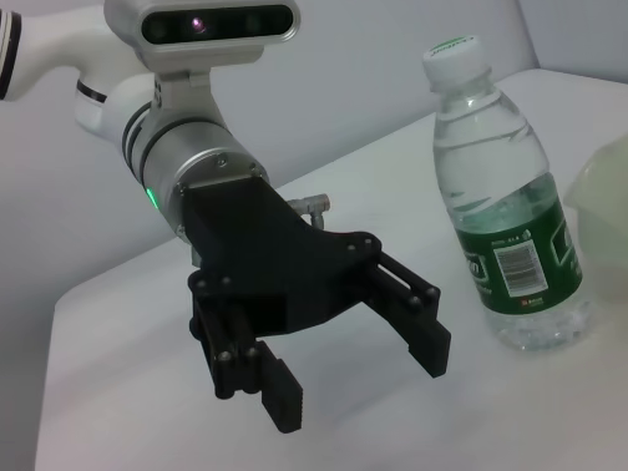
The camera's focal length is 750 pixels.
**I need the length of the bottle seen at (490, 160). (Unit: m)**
Around 0.178 m.

